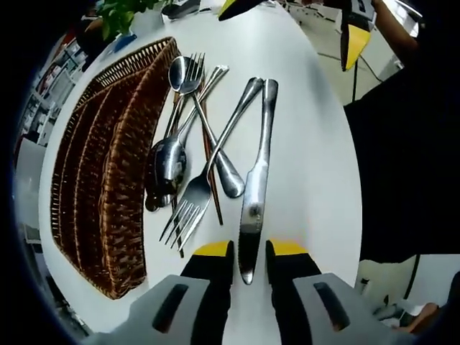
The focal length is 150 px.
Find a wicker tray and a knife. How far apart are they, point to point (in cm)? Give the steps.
Wicker tray: pixel (128, 114), depth ≈ 10.7 cm
Knife: pixel (251, 222), depth ≈ 13.0 cm
Difference across the image ≈ 15.7 cm
Depth difference = 13.0 - 10.7 = 2.3 cm
Total distance = sqrt(difference across the image^2 + depth difference^2) = sqrt(15.7^2 + 2.3^2) = 15.9 cm
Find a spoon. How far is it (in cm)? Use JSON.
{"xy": [167, 167], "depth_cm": 13.4}
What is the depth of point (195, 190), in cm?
14.0
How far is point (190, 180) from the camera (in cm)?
14.4
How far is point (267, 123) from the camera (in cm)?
15.8
